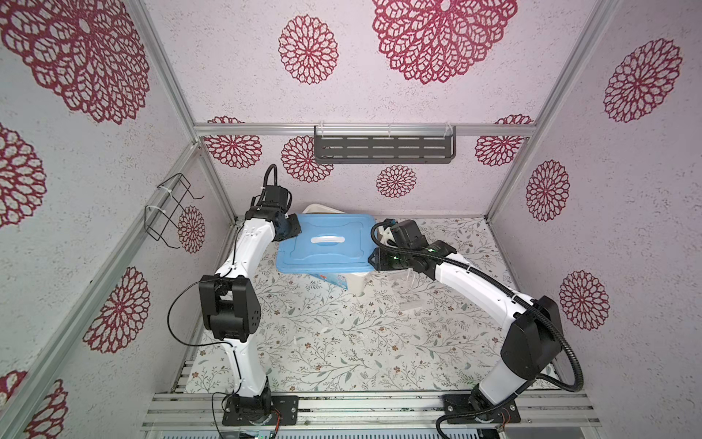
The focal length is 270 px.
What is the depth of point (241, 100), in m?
0.89
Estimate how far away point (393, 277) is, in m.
1.04
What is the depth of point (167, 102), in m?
0.84
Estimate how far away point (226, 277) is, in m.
0.52
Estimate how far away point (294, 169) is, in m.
1.10
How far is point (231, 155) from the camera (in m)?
1.04
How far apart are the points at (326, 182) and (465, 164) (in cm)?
56.5
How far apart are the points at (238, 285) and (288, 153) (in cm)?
68.1
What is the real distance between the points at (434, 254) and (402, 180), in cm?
62.9
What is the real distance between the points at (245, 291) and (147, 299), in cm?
46.3
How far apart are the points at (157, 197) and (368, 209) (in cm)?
80.1
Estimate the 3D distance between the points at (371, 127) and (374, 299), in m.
0.60
